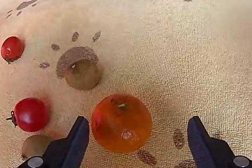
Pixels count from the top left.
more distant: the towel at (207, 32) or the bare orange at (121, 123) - the towel
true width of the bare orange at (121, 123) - 1.6 in
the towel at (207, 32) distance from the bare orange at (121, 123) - 5.1 in
